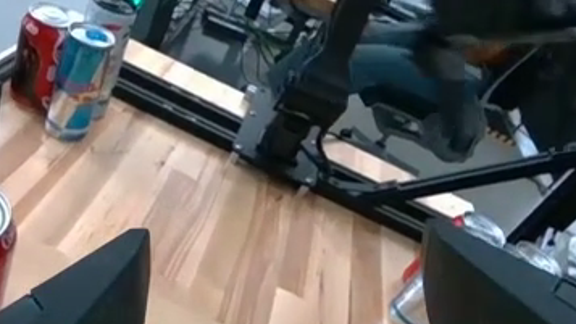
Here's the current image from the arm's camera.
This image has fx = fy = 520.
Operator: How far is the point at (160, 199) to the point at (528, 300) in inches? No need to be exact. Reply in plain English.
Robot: About 22 in.
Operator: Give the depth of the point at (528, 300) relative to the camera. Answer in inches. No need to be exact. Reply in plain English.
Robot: About 3 in from the camera.
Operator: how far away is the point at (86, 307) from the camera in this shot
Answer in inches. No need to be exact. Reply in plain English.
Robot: I'd estimate 3 in.
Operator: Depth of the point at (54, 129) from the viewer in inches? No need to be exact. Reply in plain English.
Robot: Maybe 24 in.
